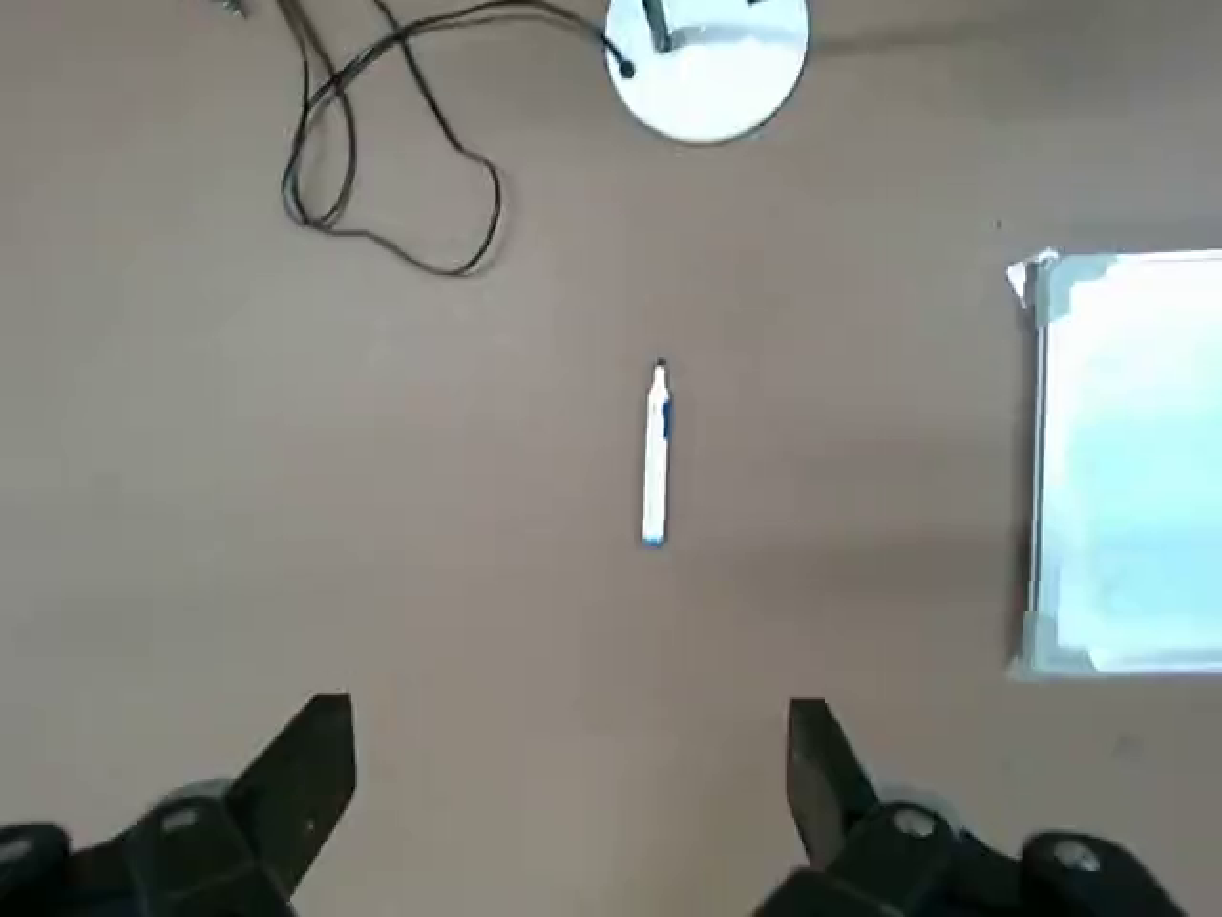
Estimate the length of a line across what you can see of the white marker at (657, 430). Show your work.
True size: about 13.4 cm
Edges: (652, 545), (661, 362)
Apparent size = sqrt((661 - 652)^2 + (545 - 362)^2) = 183 px
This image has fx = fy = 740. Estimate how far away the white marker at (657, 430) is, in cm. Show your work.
Distance from the camera = focal length * true size / apparent size = 740 * 13.4 / 183 = 54.2 cm
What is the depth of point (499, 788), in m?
0.586
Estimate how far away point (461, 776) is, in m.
0.588
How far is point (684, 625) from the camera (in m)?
0.561
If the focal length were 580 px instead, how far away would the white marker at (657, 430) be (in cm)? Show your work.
Distance from the camera = focal length * true size / apparent size = 580 * 13.4 / 183 = 42.5 cm
